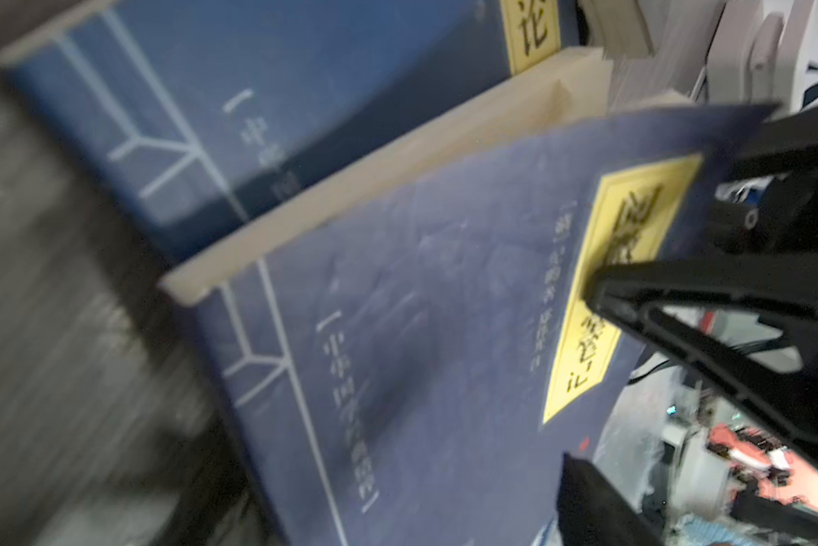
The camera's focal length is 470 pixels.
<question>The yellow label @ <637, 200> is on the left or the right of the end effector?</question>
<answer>Right.</answer>
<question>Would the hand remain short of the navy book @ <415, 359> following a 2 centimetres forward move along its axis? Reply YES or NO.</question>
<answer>NO.</answer>
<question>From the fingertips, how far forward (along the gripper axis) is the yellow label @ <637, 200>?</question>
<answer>1.7 inches.</answer>
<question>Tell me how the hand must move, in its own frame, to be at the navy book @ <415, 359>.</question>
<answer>Right by 0.1 inches / up by 1.0 inches / forward by 0.3 inches.</answer>
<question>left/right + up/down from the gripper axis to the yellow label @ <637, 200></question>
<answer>Right by 2.2 inches / up by 1.6 inches.</answer>
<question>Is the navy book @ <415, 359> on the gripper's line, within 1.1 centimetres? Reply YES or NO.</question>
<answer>NO.</answer>
